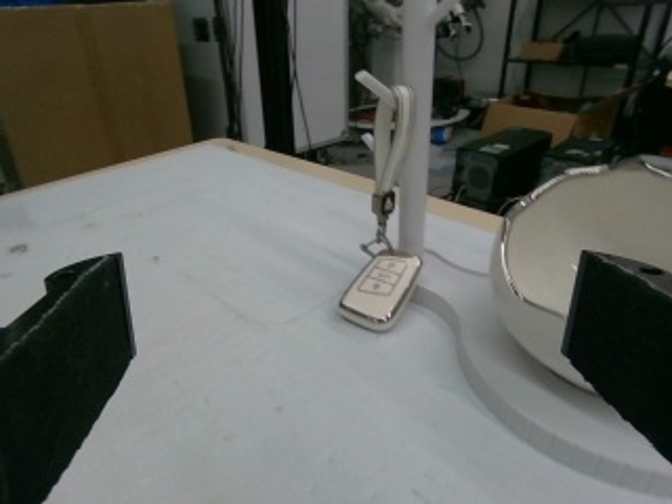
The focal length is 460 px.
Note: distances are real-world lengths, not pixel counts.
the point at (635, 40)–the point at (484, 59) distance: 0.89 m
the point at (143, 85)–the point at (301, 179) distance: 1.66 m
the point at (139, 70)–the point at (553, 253) distance: 2.01 m
the point at (30, 103) camera distance: 1.68 m
the point at (553, 253) or the point at (484, 59) nearer camera: the point at (553, 253)
